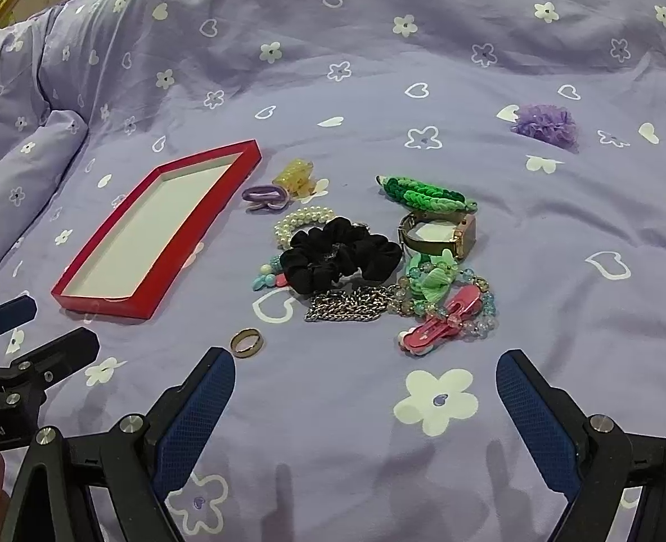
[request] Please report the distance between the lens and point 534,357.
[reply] Roughly 6.5 inches from the viewpoint.
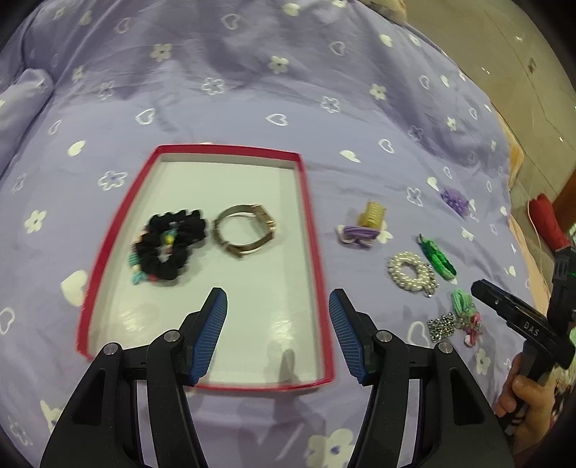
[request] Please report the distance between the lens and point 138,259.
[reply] Roughly 7.2 inches from the viewpoint.
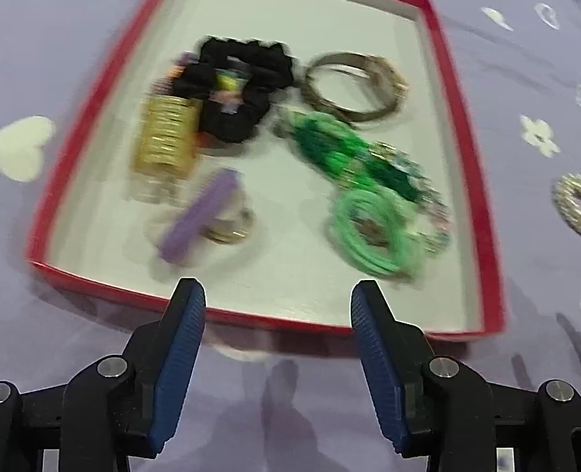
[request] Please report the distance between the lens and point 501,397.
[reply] Roughly 2.9 inches from the viewpoint.
